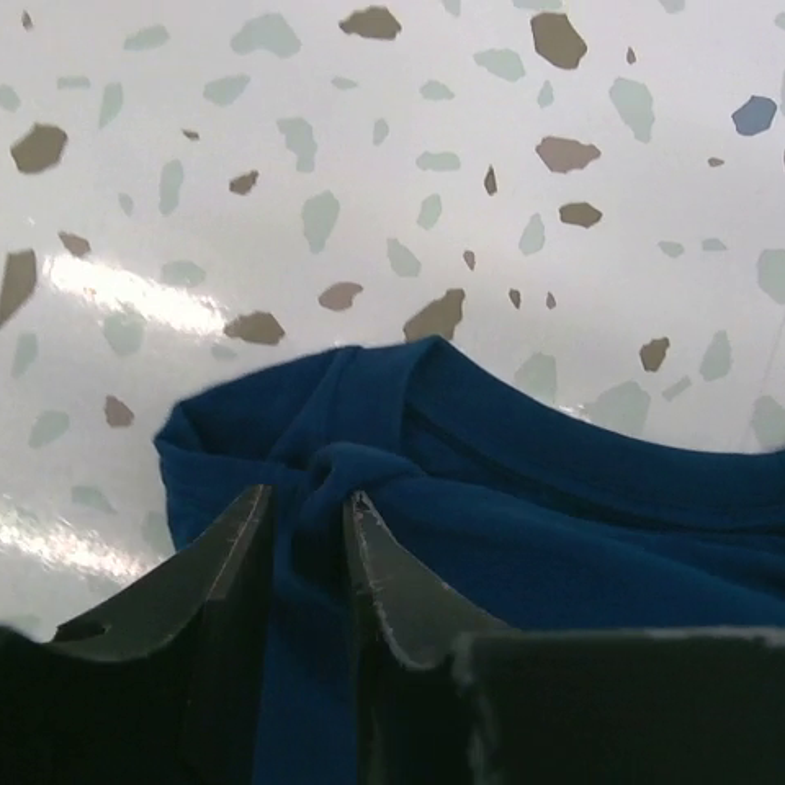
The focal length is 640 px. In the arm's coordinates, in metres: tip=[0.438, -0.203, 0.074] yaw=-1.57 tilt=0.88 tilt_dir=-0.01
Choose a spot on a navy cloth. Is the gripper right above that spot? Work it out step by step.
Navy cloth: pixel (568, 524)
Spot straight below the gripper: (309, 487)
Error right in the picture: about 0.081 m
Error up in the picture: about -0.013 m
Picture right, in the arm's axes = (cos(yaw), sin(yaw)) = (cos(-1.57), sin(-1.57)) = (0.001, -1.000)
Picture up, in the arm's axes = (-sin(yaw), cos(yaw)) = (1.000, 0.001)
Move = error right * picture right + error up * picture up = 0.081 * (0.001, -1.000) + (-0.013) * (1.000, 0.001) = (-0.013, -0.081) m
New position = tip + move = (0.438, -0.203) + (-0.013, -0.081) = (0.425, -0.284) m
Distance to move = sqrt((-0.013)^2 + (-0.081)^2) = 0.082 m
Lined up (within 0.02 m)? 0.082 >= 0.02, so no
